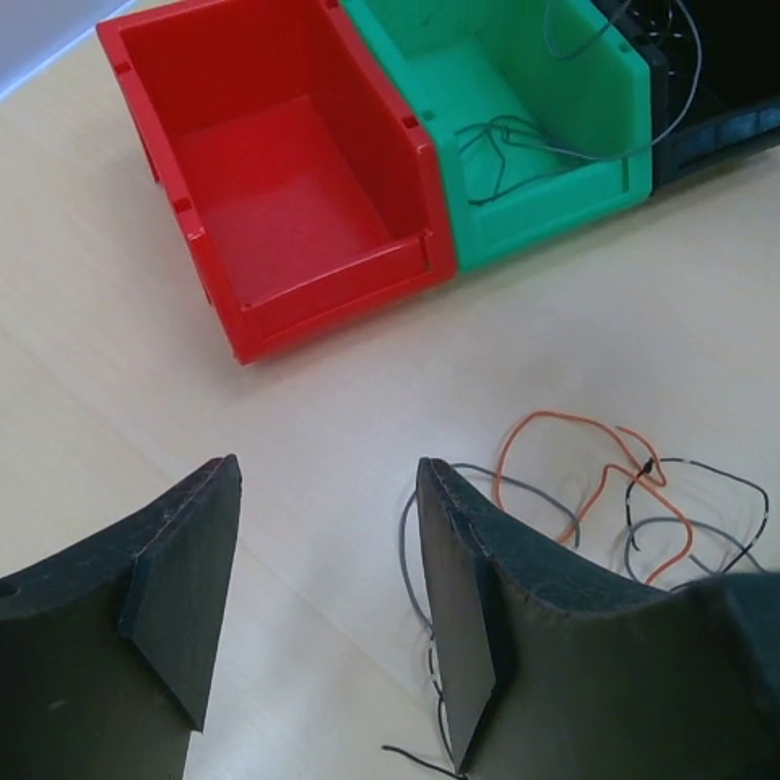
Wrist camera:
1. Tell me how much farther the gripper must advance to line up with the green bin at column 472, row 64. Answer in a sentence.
Projected onto the approach axis, the distance from the fingertips to the green bin comes to 34.8 centimetres.
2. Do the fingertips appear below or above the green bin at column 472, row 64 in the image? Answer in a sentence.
In the image, the fingertips are below the green bin at column 472, row 64.
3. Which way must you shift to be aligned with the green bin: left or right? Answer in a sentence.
To line up with the green bin, the gripper must shift right.
